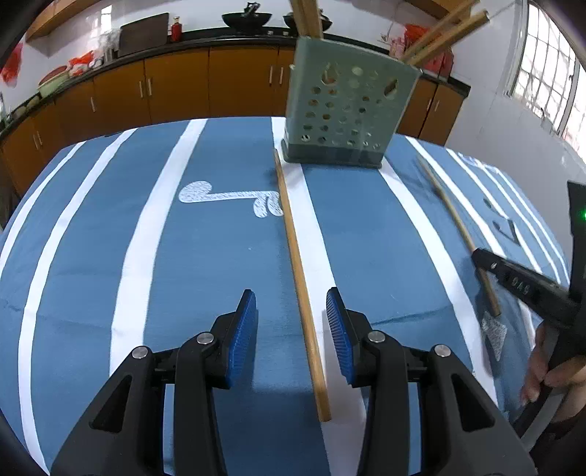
**I'd like the distance from the camera to the blue striped cloth at column 205, row 256.**
Approximately 15.7 centimeters.

**Range to the green perforated utensil holder at column 348, row 113?**
Approximately 20.7 centimeters.

**Check whether the distance from the camera to pixel column 377, row 86 is below 30 centimeters.**
Yes.

**Could you estimate how far pixel column 295, row 216 is from the camera?**
Approximately 19.5 centimeters.

**Can you tell how far pixel column 115, row 330 is from the camera?**
Approximately 10.7 centimeters.

